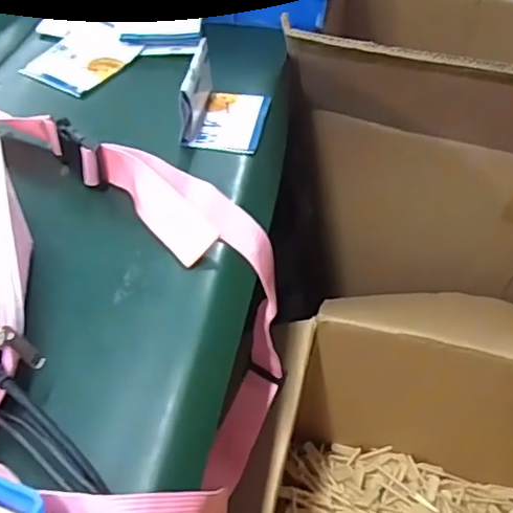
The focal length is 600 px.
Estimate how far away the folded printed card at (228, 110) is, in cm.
48.7
